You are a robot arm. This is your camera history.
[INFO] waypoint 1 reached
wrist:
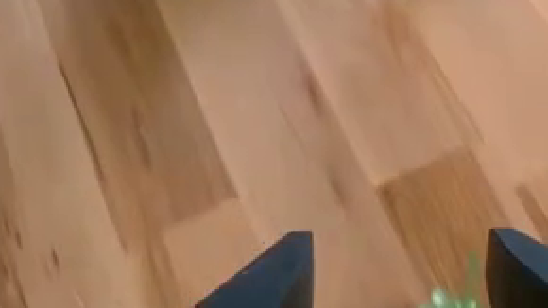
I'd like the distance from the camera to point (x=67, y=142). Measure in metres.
0.234m
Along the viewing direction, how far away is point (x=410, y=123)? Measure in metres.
0.215m
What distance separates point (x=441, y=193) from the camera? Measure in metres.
0.205m
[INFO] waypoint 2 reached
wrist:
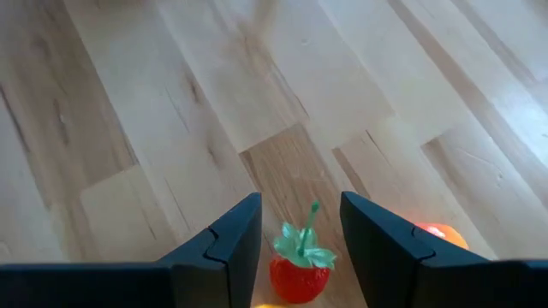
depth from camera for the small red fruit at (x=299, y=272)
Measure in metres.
0.111m
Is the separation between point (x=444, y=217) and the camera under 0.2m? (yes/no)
yes
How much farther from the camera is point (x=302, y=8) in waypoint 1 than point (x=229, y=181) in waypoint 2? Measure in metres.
0.105m
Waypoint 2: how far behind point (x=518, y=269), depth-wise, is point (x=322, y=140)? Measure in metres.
0.109m
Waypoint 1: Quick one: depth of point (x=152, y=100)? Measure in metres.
0.235m
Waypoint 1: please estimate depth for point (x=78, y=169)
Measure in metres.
0.229m
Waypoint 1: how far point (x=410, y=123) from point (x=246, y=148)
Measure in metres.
0.059m
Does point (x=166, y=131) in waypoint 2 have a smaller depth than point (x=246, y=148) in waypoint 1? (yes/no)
yes
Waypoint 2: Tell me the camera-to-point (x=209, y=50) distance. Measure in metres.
0.154m
